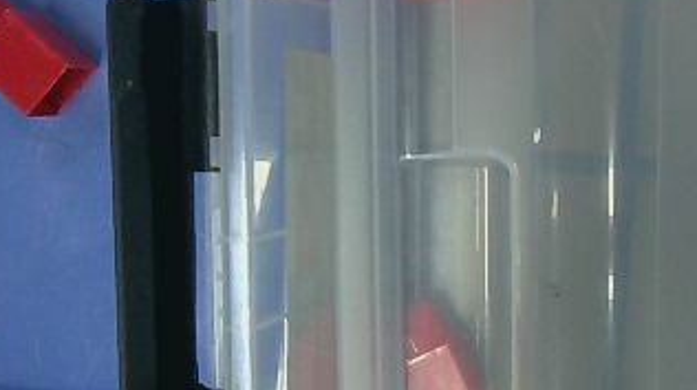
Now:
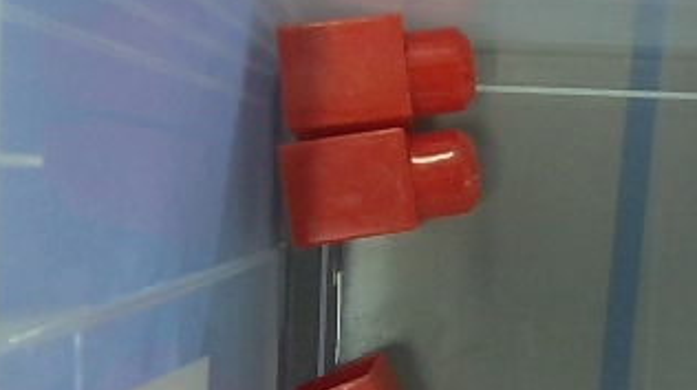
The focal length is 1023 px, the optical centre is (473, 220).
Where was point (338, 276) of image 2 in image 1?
[428, 32]
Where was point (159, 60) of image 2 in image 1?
out of view
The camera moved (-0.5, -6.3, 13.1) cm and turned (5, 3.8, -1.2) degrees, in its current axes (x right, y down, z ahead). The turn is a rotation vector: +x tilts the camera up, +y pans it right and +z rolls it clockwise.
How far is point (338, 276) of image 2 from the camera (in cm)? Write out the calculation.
Same point in image 1: (428, 32)
Lens distortion: small
Corrected for the turn = (428, 32) rotated by (-5, -3.8, 1.2) degrees = (364, 121)
Shift in y = 121 − 276 = -155 px
Pixels from centre = 121 − 220 = -99 px
Depth = (focal length × move down − pixels from centre × move ahead) ÷ shift = (1023 × (-6.3) − (-99) × 13.1) ÷ (-155) = (-6444.9 − (-1296.9)) ÷ (-155) = -5148 ÷ (-155) = 33.2 cm
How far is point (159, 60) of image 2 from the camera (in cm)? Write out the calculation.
Same point in image 1: out of view, so can't triangulate
Depth by eye ≈ 22.8 cm
